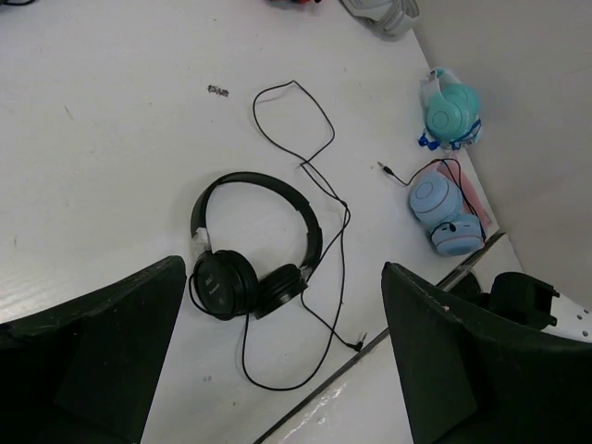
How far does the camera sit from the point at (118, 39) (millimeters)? Approximately 400 millimeters.
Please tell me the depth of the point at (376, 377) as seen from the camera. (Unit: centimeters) Approximately 48.1 centimeters.
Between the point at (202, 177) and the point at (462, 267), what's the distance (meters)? Approximately 0.506 meters.
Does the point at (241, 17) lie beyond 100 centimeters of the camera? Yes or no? No.
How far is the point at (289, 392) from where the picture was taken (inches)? Approximately 16.2 inches.
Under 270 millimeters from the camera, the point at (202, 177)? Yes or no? No.
